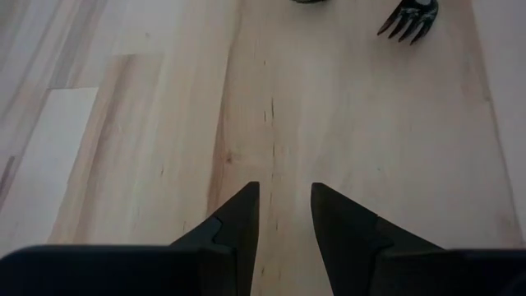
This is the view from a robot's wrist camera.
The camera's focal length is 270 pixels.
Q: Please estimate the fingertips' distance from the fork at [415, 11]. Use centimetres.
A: 12.8
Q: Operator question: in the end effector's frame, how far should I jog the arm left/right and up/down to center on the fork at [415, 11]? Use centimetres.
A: 7.4 right; 7.8 up
